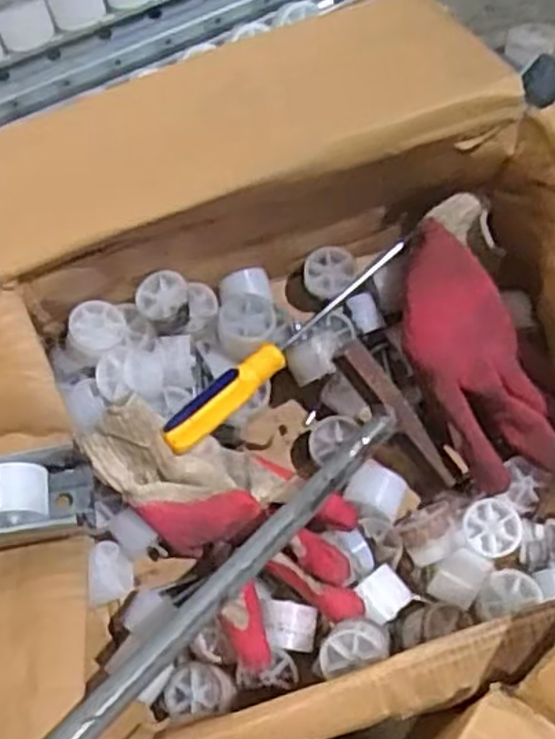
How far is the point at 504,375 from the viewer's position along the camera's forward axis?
485 mm

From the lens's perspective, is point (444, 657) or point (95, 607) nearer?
point (444, 657)

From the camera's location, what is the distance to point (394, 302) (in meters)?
0.545

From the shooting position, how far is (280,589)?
48.2 cm

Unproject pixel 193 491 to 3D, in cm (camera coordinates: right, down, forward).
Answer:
(-5.1, 7.4, 49.0)

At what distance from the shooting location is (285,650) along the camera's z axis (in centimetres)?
45.7

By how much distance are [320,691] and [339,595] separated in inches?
3.50

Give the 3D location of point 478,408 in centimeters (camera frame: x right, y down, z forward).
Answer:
(11.7, 2.3, 48.4)

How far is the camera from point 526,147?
488 mm

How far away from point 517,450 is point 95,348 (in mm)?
263

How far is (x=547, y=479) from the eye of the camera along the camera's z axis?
1.648 ft

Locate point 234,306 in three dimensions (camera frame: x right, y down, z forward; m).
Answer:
(-0.027, -0.039, 0.511)

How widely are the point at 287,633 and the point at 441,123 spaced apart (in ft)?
0.979

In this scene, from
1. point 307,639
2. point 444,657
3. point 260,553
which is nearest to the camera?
point 444,657

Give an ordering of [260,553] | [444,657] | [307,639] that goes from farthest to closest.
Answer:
1. [307,639]
2. [260,553]
3. [444,657]

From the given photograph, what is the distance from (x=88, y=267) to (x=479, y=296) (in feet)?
0.759

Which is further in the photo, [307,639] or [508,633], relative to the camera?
[307,639]

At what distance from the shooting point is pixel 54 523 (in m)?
0.407

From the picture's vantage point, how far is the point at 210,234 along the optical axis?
50.0cm

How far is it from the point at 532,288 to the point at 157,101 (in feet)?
0.901

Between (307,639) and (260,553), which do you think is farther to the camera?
(307,639)

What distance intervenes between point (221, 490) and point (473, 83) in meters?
0.276

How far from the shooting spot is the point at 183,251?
50.8 cm
